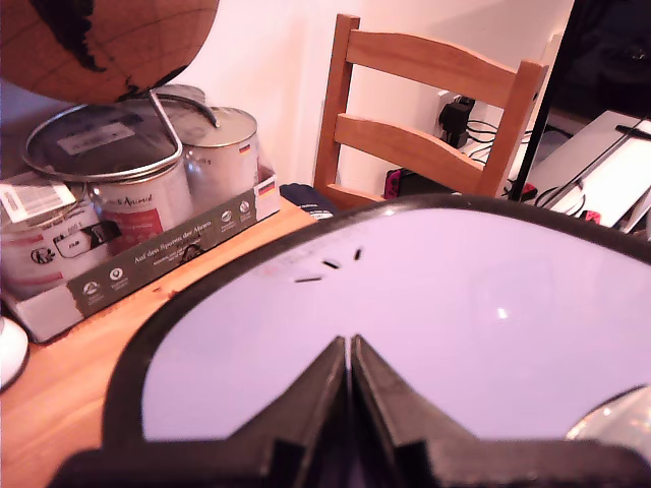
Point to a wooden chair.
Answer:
[426, 112]

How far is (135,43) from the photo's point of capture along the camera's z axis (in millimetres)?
372

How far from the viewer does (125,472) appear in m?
0.054

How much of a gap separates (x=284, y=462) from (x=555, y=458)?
0.034 meters

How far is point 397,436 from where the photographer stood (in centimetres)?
7.9

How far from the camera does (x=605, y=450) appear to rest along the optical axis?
0.180 feet

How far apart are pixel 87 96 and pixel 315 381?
382 mm

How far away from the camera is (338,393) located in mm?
105

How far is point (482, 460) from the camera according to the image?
0.054 metres

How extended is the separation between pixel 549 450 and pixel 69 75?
419 millimetres

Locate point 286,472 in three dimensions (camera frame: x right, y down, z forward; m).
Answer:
(-0.006, 0.032, 0.064)

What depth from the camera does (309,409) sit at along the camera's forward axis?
90 millimetres

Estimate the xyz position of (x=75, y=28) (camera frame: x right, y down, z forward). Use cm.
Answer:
(-18.6, -15.7, 34.0)

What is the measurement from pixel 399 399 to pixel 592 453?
42 mm

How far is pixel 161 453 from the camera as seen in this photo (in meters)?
0.057
